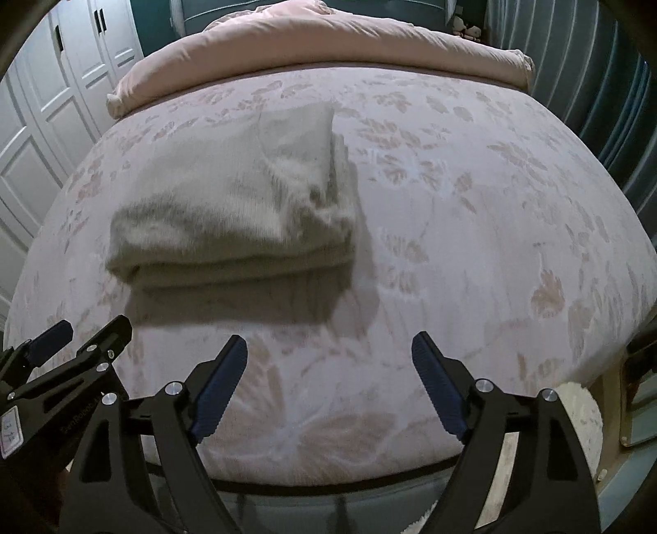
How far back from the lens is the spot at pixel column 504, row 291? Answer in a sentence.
Seen from the camera, the spot at pixel column 504, row 291 lies at a depth of 19.8 centimeters.

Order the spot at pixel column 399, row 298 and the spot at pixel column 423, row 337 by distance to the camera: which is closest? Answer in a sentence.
Of the spot at pixel column 399, row 298 and the spot at pixel column 423, row 337, the lower depth value goes to the spot at pixel column 423, row 337.

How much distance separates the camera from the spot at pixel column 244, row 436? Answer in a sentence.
The distance from the camera to the spot at pixel column 244, row 436 is 15.4 centimeters.

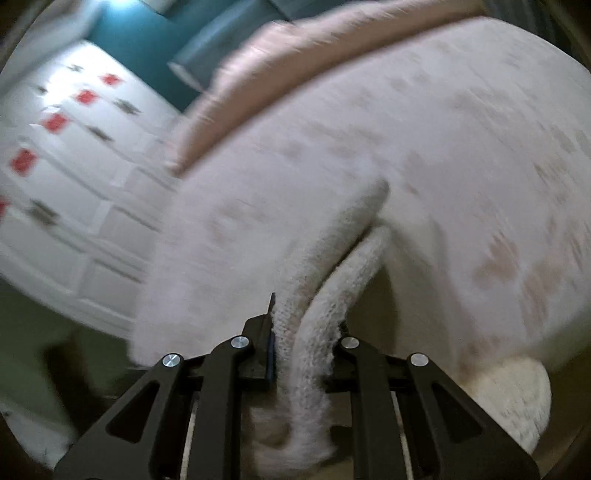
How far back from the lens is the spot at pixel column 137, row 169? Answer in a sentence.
Seen from the camera, the spot at pixel column 137, row 169 lies at a depth of 138.0 centimeters.

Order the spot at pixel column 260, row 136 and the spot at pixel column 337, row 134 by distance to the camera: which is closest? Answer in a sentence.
Of the spot at pixel column 260, row 136 and the spot at pixel column 337, row 134, the lower depth value goes to the spot at pixel column 337, row 134.

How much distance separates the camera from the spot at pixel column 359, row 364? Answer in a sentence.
The distance from the camera to the spot at pixel column 359, row 364 is 6.5 centimeters.

